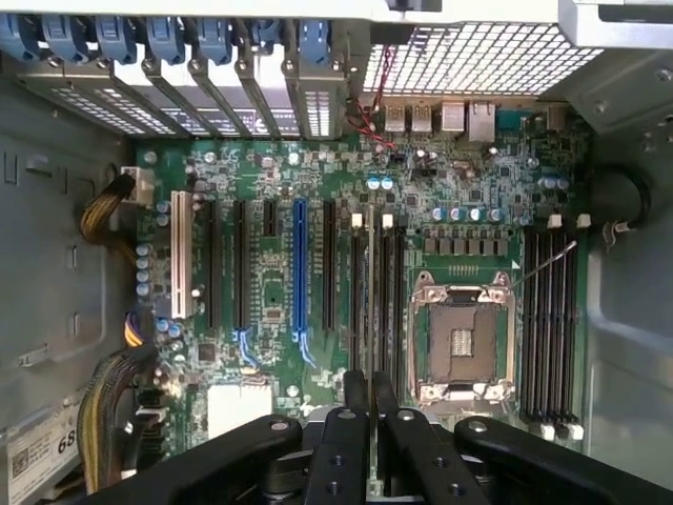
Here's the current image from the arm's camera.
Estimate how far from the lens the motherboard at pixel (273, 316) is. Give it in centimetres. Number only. 29.4
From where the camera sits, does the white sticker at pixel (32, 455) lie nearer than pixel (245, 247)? yes
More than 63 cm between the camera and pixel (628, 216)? no
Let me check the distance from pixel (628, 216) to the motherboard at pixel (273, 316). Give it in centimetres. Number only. 24.1
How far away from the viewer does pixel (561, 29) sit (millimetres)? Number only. 147
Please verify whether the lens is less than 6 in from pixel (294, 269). no
